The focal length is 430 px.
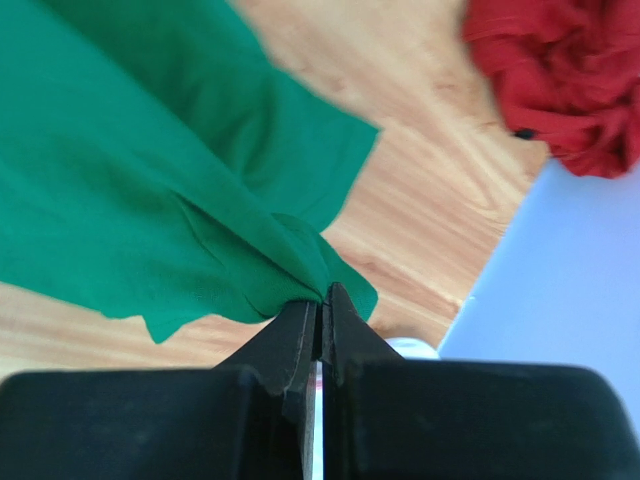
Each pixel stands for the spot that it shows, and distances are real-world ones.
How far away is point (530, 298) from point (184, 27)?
1.448 feet

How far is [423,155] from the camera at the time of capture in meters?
0.380

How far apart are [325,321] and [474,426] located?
0.074 metres

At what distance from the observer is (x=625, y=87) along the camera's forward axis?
41.2cm

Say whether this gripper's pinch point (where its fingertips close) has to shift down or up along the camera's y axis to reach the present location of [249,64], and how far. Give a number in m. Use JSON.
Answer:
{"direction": "up", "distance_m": 0.129}

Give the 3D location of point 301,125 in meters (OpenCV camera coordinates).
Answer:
(-0.013, -0.080, 0.300)

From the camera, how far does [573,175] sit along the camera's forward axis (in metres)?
0.476

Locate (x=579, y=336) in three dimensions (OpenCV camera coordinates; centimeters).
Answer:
(26.5, 9.8, 43.8)

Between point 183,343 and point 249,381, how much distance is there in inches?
12.39

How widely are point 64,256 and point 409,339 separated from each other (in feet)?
0.995

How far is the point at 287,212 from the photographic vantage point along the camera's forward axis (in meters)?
0.316

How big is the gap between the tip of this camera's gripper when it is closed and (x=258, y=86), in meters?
0.178

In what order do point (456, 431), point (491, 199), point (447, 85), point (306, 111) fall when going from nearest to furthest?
point (456, 431) < point (306, 111) < point (447, 85) < point (491, 199)

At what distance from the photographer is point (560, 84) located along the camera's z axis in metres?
0.396

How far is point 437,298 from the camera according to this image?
1.481ft

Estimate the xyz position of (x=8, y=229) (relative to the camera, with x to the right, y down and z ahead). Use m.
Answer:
(-0.177, -0.006, 0.240)

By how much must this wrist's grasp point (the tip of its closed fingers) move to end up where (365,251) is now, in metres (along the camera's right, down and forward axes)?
(0.042, -0.006, 0.235)

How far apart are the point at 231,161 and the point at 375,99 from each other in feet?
0.432

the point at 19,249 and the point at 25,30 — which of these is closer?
the point at 25,30

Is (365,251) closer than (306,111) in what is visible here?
No

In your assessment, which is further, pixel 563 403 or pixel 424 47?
pixel 424 47

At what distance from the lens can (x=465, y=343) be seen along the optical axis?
1.647 feet

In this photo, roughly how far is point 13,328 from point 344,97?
27.5 cm

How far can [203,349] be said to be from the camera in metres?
0.339

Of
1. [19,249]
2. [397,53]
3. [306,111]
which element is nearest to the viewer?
[19,249]

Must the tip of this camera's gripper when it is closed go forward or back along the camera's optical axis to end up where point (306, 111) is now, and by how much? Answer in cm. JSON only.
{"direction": "forward", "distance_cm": 15.3}

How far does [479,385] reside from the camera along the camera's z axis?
33mm
